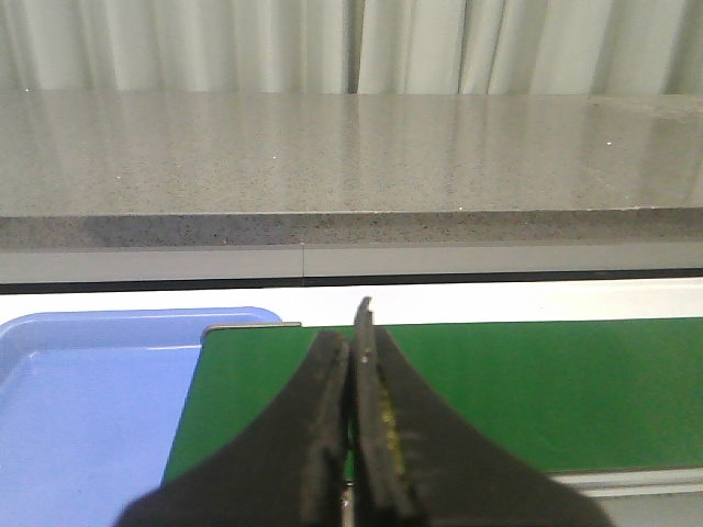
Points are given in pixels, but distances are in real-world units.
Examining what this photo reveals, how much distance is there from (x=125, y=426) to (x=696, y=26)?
1285 millimetres

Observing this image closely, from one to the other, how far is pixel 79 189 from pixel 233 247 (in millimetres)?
189

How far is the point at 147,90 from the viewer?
3.570ft

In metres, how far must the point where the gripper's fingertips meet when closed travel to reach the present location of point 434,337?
0.315

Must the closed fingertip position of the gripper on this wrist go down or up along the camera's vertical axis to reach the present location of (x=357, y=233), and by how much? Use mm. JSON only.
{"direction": "up", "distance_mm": 42}

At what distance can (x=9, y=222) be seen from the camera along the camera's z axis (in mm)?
544

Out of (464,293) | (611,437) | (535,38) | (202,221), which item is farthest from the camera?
(535,38)

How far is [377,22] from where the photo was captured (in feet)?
3.564

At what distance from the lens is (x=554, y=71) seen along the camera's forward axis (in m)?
1.160

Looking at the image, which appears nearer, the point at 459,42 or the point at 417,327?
the point at 417,327

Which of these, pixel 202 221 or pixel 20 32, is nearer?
pixel 202 221

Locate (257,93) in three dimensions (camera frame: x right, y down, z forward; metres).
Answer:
(-0.191, -0.299, 1.097)

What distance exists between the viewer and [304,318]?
1.823ft

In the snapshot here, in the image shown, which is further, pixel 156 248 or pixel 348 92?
pixel 348 92

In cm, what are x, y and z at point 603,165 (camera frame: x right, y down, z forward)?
(34.5, -10.5, 74.8)

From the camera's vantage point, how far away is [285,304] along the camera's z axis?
1.899ft

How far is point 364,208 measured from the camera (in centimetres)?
58.8

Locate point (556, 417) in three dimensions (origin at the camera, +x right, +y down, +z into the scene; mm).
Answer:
(131, 113, 350)

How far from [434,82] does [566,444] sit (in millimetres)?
932

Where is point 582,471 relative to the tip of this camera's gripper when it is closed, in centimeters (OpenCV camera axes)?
(13.3, 9.9, 19.8)

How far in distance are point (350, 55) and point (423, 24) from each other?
0.516 ft

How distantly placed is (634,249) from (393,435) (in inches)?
24.67

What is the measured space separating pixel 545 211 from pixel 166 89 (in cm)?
82.4

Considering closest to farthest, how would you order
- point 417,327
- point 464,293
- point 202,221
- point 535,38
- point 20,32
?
point 417,327
point 202,221
point 464,293
point 20,32
point 535,38

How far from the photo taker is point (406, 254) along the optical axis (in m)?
0.602

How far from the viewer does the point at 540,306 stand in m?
0.592

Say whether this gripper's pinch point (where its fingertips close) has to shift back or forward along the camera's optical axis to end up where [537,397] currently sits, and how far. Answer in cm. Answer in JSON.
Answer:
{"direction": "forward", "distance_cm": 24.9}
